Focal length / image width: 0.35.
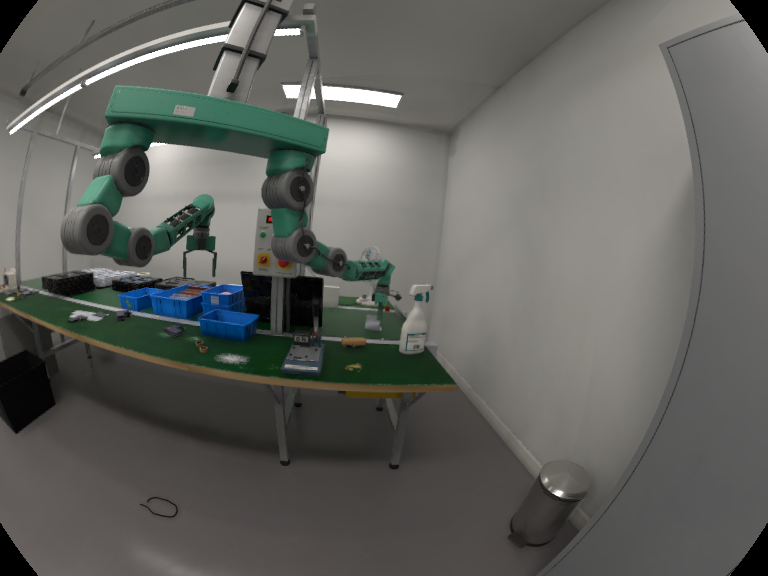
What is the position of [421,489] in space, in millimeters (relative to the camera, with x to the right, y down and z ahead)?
(189, 1016, 1096)

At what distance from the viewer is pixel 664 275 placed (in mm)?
623

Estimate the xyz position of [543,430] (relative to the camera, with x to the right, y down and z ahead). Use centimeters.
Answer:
(88.7, 79.3, 118.2)

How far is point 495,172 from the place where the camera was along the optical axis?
1.944 metres

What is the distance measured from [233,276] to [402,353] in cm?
260.6

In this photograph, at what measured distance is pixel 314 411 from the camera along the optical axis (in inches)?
67.16

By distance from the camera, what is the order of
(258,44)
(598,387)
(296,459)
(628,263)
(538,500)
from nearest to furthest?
(258,44), (538,500), (628,263), (598,387), (296,459)

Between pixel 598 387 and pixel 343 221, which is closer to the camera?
pixel 598 387

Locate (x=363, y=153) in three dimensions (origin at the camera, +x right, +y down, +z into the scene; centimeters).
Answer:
(-23.5, -154.1, 284.1)

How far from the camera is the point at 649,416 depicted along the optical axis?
0.589 meters

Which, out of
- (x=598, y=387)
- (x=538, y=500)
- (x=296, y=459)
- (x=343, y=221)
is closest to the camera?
(x=538, y=500)

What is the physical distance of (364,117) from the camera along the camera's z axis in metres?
2.758

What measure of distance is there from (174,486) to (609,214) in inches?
94.08

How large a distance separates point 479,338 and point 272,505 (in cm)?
184.5

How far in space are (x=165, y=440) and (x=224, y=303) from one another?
3.132 ft

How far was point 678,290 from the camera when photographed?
0.556 meters

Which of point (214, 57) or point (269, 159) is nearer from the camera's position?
point (269, 159)

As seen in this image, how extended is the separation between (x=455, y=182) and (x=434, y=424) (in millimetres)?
2413

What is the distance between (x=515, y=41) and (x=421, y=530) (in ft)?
9.241

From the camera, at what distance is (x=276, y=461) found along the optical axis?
1.161 metres

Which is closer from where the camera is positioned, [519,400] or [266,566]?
[266,566]

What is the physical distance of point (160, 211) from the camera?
2.537 meters

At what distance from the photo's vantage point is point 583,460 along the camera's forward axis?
84.7cm
